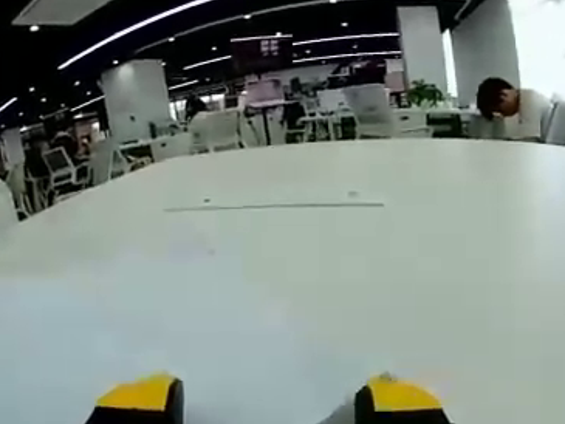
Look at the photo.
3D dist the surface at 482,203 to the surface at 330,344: 27.8 centimetres
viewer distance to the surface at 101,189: 76.8 centimetres
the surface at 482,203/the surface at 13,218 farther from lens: The surface at 13,218
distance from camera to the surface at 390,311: 17.9 centimetres
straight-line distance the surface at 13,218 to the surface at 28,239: 170.4 centimetres
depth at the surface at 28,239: 43.9 centimetres
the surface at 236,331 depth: 18.0 centimetres
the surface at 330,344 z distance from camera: 16.0 centimetres
